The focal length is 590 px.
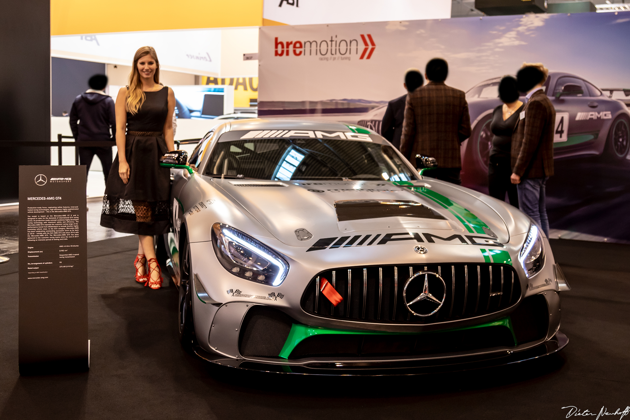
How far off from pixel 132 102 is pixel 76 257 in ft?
5.66

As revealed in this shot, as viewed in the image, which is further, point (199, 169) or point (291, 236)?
point (199, 169)

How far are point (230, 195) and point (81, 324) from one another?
908 mm

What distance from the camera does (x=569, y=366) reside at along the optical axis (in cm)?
287

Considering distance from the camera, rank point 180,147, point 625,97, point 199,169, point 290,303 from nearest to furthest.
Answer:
point 290,303, point 199,169, point 625,97, point 180,147

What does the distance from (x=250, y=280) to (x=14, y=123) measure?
7295 mm

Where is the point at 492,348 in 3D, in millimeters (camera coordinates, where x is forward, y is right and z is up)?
(2478, 747, -580)

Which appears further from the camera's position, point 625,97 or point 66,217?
point 625,97

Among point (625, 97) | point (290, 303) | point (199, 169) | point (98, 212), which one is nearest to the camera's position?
point (290, 303)

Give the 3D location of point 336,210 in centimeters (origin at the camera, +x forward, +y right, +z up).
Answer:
(276, 10, 0)

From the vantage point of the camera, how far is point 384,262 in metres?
2.35

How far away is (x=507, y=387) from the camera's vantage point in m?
2.57

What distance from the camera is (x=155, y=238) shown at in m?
4.82

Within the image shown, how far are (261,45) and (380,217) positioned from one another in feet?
18.8

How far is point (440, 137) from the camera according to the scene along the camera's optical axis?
514 cm

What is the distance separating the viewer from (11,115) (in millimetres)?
8224

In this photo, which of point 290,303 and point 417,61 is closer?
point 290,303

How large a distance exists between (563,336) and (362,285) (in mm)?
1112

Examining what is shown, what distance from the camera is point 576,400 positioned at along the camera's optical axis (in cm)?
248

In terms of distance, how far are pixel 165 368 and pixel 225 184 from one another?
100cm

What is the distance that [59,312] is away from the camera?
257 cm

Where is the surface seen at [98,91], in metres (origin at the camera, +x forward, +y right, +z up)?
(7.72, -2.86, 1.57)

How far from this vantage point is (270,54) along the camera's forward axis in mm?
7841
